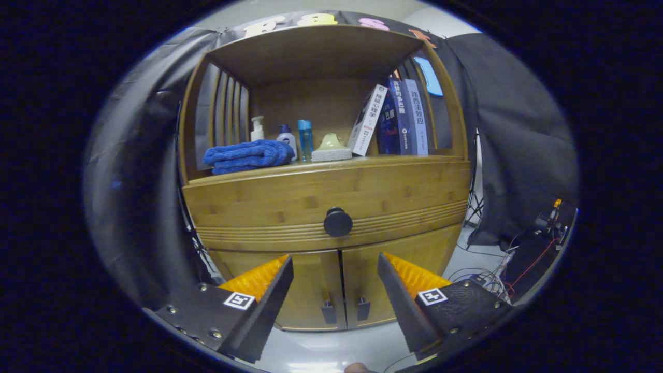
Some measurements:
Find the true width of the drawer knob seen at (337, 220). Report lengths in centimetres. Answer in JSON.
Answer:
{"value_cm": 3.7}
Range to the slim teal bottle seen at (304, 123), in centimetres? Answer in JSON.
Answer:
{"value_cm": 46.3}
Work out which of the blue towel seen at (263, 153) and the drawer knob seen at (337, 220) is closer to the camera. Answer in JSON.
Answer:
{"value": "drawer knob"}
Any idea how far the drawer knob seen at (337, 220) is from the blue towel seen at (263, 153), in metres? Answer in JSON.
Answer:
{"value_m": 0.196}
